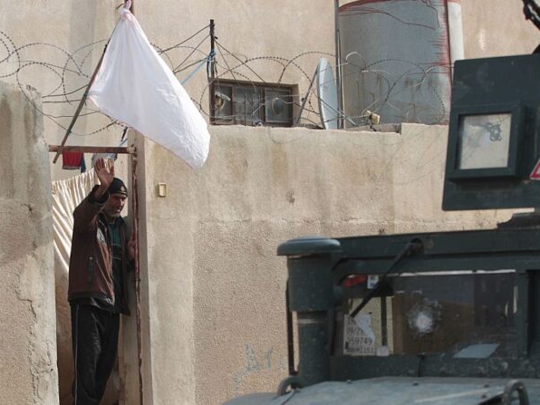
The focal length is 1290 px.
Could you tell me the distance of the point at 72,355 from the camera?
9.81 m

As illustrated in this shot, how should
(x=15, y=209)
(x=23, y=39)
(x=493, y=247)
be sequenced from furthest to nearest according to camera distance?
(x=23, y=39), (x=15, y=209), (x=493, y=247)

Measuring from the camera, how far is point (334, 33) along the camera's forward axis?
1490cm

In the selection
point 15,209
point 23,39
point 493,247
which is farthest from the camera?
point 23,39

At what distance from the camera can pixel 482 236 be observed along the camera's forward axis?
18.2 ft

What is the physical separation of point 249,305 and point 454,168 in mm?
4392

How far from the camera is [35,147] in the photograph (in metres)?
8.97

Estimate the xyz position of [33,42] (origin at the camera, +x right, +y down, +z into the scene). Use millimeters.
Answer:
(-2480, -1679, 13486)

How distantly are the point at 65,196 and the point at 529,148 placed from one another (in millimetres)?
5312

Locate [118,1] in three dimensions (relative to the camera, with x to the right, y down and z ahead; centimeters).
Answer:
(-164, -217, 1394)

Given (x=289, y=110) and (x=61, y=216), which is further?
(x=289, y=110)

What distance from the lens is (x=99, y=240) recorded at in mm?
9232

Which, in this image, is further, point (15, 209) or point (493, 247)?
point (15, 209)

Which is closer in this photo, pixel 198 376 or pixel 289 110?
pixel 198 376

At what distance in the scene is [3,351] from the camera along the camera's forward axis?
8672mm

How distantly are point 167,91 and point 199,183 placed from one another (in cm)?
105

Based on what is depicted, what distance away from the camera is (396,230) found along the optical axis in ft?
36.6

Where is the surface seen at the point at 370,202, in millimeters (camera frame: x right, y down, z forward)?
(850, 0, 11007)

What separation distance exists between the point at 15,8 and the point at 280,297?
4991mm

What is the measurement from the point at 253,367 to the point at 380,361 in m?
4.36

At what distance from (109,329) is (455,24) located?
18.4 feet

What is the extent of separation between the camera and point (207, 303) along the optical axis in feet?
32.1

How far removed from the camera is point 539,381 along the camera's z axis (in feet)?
16.8
